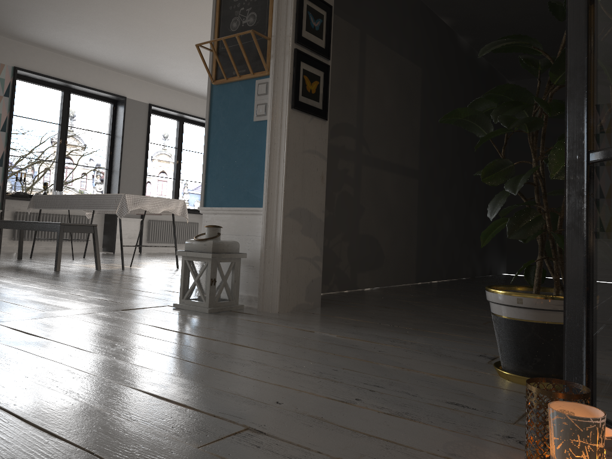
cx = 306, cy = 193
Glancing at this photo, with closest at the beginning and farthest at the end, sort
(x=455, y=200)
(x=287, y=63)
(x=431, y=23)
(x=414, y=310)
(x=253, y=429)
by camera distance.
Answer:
(x=253, y=429)
(x=287, y=63)
(x=414, y=310)
(x=431, y=23)
(x=455, y=200)

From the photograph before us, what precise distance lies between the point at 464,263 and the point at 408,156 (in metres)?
2.00

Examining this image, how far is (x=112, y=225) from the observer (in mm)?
8746

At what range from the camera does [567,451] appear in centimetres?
79

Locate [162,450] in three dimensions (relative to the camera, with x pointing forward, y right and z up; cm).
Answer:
(106, -29, -52)

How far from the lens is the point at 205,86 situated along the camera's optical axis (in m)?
9.39

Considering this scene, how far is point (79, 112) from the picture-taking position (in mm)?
41307

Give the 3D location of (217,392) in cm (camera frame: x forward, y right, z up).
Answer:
(146, -24, -55)

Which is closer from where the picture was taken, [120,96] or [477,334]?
[477,334]

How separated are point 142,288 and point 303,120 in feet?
5.81

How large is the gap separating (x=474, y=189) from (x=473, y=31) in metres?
2.00

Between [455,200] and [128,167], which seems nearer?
[455,200]

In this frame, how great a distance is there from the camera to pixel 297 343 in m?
2.18

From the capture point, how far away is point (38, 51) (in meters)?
7.75

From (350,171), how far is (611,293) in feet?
10.9

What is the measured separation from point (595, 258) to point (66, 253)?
8.06m

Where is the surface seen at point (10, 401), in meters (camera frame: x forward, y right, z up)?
(1.30, -0.73, -0.51)

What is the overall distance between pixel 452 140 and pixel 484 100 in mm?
4257

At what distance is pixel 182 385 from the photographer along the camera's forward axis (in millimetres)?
1503

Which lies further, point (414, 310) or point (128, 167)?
point (128, 167)

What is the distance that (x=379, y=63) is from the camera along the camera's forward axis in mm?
4869

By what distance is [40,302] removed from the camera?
2.98 metres

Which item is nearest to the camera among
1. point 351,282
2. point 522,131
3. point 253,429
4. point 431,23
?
point 253,429
